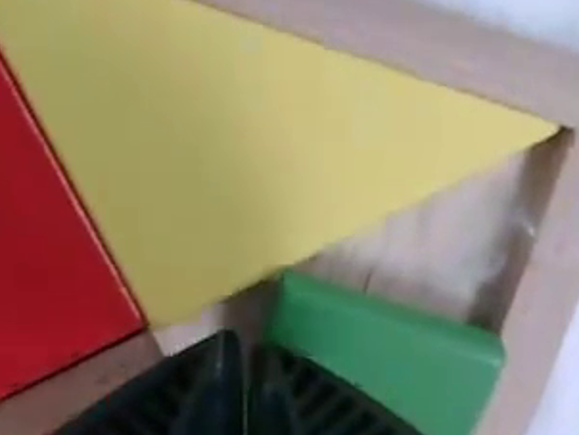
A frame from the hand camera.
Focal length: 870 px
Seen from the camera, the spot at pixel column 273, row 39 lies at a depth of 13 cm.
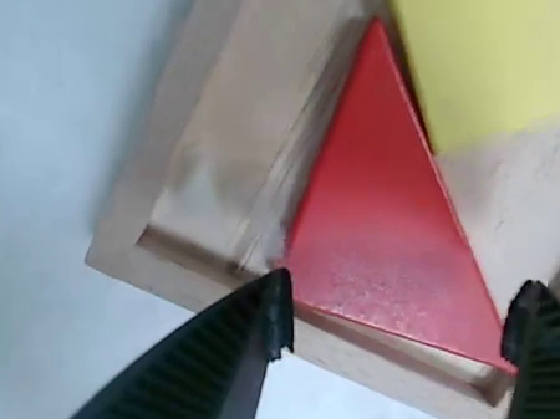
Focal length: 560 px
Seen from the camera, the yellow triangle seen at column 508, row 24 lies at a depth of 12 cm.
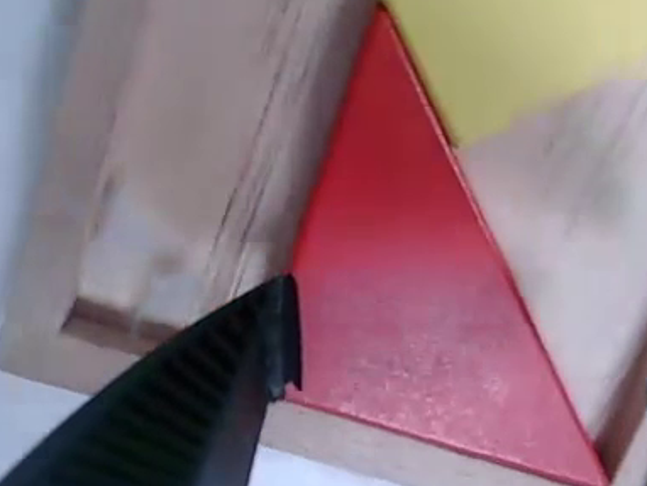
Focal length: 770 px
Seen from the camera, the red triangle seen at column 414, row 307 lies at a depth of 15 cm.
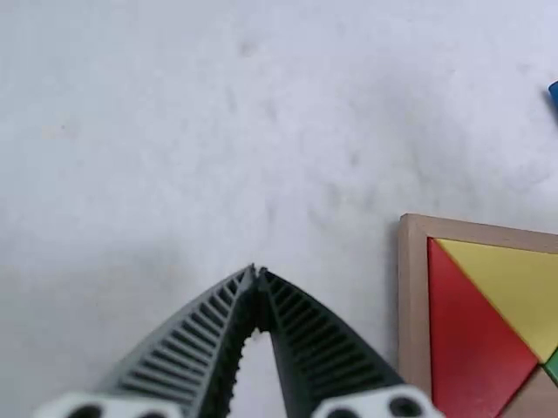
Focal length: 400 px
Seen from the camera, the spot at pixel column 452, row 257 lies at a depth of 16 cm.
